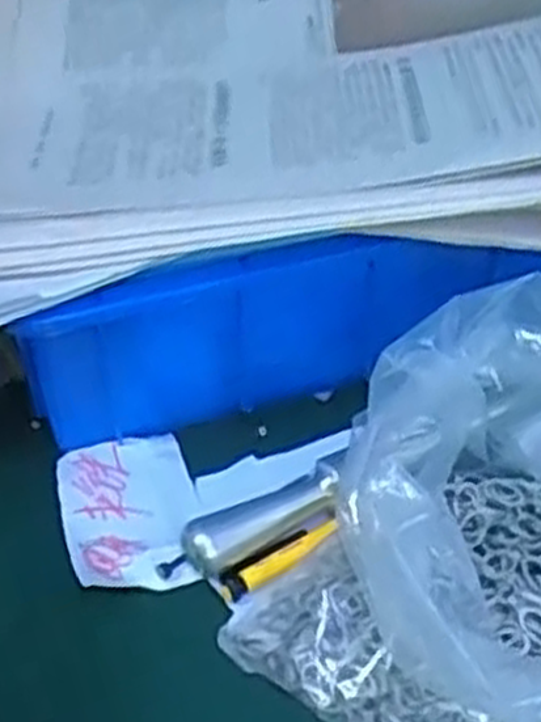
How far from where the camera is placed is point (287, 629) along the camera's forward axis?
35.8cm

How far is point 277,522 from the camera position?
0.39 m

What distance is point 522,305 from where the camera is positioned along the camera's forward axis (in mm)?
360

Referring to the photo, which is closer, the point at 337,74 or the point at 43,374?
the point at 43,374

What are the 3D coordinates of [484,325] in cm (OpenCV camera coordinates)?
(7.4, -1.2, 36.6)

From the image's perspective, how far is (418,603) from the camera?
0.34 m

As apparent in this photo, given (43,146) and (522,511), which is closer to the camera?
(522,511)

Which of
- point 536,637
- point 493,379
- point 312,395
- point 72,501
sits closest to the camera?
point 536,637

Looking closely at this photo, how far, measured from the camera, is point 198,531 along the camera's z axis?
0.38 metres

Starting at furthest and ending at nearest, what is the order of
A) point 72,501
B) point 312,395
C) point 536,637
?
point 312,395 > point 72,501 > point 536,637

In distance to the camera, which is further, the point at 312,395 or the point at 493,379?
the point at 312,395

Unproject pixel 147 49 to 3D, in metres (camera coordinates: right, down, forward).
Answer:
(-0.052, -0.132, 0.457)

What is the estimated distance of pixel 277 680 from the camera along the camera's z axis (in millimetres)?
352

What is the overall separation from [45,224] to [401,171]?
0.417 ft

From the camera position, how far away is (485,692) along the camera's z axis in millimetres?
330

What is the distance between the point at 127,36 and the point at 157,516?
20.9 cm

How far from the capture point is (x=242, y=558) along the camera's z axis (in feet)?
1.25

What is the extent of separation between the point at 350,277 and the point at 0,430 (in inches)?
6.33

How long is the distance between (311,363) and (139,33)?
162mm

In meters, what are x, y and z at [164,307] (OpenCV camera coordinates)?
(-0.039, -0.019, 0.386)

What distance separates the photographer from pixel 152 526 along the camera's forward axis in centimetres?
40.4

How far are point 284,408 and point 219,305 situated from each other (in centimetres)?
7.3

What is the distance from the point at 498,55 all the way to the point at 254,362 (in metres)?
0.15
